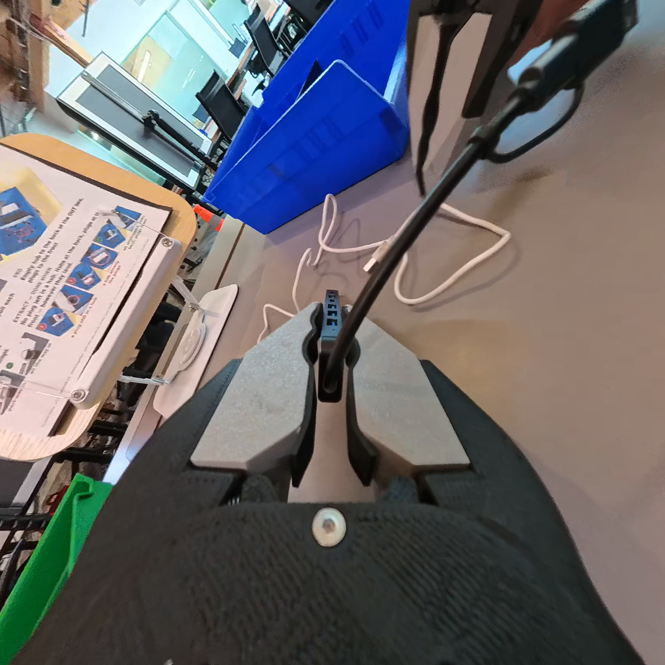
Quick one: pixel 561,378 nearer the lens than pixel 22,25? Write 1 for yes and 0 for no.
1
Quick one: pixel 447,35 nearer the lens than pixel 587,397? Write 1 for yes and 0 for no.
0
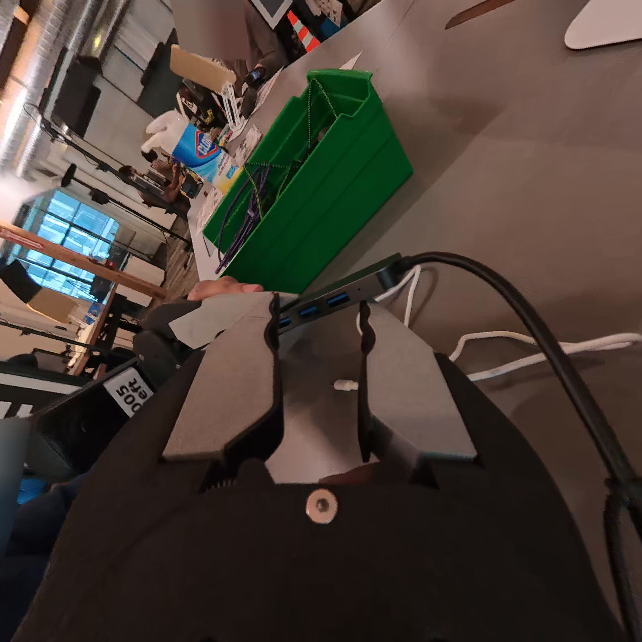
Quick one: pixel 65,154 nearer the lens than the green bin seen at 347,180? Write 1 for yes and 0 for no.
0
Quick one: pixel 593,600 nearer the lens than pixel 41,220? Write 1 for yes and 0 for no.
1
